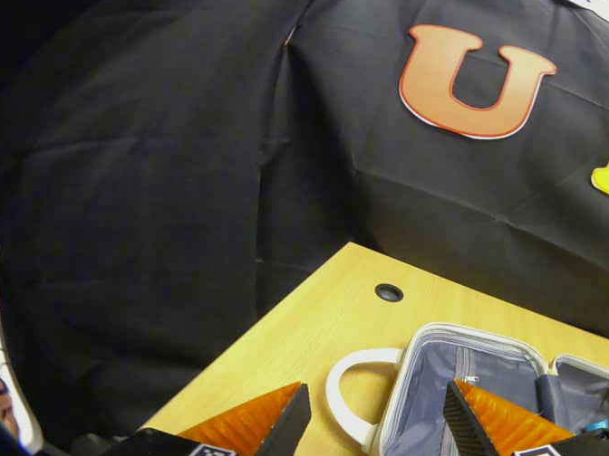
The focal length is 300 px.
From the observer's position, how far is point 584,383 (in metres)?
0.216

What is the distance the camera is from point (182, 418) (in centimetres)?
22.1

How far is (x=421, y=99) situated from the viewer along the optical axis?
493 mm

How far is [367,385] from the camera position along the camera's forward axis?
0.282m

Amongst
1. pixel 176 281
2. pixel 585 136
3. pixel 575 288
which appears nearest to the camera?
pixel 585 136

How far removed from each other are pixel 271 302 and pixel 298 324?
0.426m

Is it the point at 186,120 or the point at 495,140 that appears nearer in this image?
the point at 495,140

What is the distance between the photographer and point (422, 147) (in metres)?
0.516

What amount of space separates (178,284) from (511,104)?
2.783 ft

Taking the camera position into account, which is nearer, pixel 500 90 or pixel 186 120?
pixel 500 90

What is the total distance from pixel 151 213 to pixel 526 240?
778mm

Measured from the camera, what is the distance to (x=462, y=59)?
0.429 m

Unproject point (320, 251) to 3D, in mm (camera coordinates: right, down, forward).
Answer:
(38, 66, 695)

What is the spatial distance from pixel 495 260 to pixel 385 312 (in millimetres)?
276

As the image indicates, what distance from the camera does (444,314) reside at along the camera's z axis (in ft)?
1.398

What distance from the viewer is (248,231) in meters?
0.686

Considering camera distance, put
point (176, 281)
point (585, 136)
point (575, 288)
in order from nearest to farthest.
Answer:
point (585, 136) < point (575, 288) < point (176, 281)

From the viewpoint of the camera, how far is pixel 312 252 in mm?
705

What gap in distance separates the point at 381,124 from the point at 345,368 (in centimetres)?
51.0

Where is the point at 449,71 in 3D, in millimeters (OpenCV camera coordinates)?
(254, -376, 451)

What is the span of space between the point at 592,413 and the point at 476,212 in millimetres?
481

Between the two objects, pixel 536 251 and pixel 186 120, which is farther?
pixel 186 120

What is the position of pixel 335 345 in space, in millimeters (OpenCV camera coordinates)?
(35, 174, 348)
